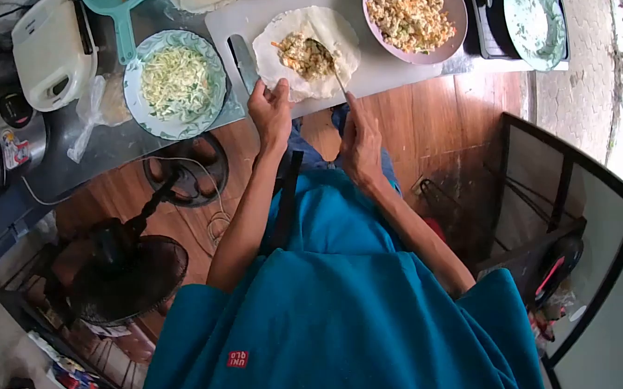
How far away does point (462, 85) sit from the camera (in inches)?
47.29

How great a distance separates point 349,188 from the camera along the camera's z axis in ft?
1.613

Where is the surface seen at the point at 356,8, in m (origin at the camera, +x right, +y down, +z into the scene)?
(0.093, -0.331, 0.429)

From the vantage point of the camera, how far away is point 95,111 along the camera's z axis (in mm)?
382

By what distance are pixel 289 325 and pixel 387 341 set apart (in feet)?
0.319

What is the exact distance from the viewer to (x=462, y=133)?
1.333 m

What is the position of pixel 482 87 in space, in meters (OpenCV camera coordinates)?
(0.898, -0.533, 1.193)

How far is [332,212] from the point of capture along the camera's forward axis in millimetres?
467

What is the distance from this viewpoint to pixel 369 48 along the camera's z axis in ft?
1.524

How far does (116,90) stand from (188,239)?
134.8 cm

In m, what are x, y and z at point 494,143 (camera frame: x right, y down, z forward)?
(1.065, -0.280, 1.377)

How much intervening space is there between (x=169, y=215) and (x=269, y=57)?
142.3cm

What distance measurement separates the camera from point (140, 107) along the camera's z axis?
476 mm

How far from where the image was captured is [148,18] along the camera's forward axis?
0.463 meters

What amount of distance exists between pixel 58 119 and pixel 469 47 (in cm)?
94.0

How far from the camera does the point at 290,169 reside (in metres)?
0.563

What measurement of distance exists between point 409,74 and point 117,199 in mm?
1739

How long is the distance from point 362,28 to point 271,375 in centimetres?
53.0
